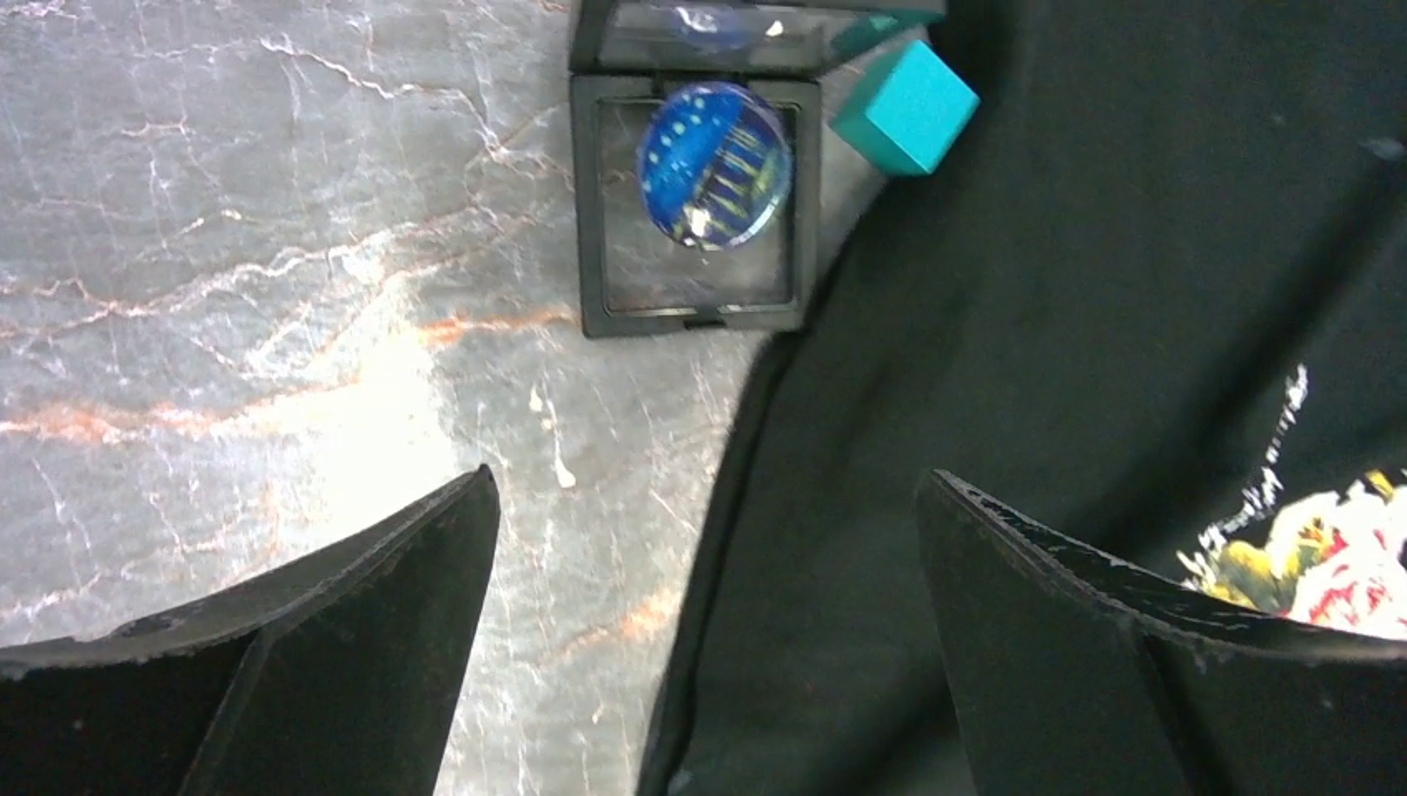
Question: I'm curious how wide the teal cube is.
Answer: Approx. 32 mm.

